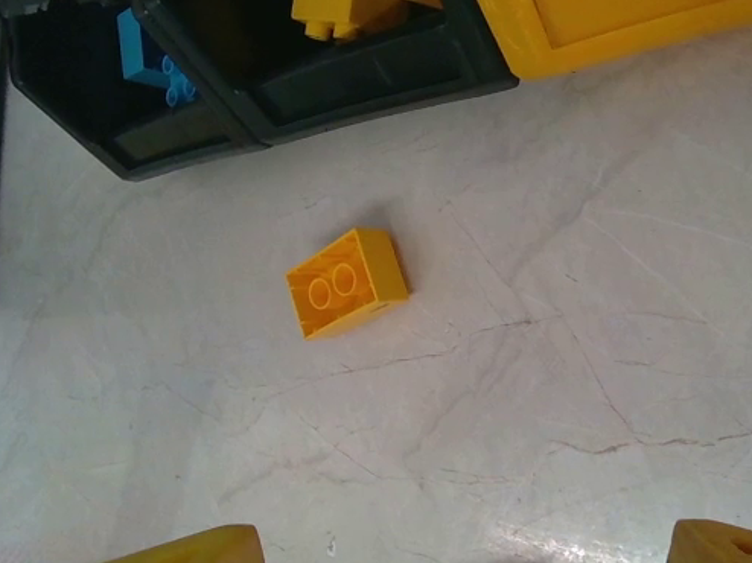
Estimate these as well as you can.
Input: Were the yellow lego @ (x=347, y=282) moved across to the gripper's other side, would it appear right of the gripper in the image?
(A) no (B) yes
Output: B
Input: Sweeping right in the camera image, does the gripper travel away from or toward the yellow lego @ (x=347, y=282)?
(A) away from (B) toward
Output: A
